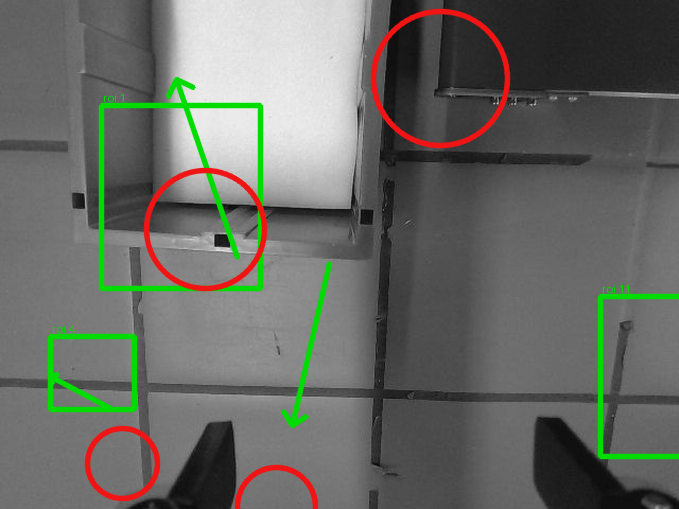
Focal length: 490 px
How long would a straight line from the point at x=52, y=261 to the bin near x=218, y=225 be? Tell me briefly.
Close to 0.228 metres.
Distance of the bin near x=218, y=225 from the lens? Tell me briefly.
Somewhere near 0.362 metres.
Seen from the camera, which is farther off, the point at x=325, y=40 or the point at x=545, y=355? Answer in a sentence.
The point at x=545, y=355, it's more distant.
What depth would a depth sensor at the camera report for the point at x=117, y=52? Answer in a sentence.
The camera is 0.354 metres from the point at x=117, y=52.
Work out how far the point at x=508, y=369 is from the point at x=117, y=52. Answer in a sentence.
They're about 0.445 metres apart.
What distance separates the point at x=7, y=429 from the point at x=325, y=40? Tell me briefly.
Best guess: 0.516 metres.
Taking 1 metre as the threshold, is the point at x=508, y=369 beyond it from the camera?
no
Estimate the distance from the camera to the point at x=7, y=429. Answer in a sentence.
The point at x=7, y=429 sits about 0.524 metres away.
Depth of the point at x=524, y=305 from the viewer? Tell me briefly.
0.481 metres, roughly.
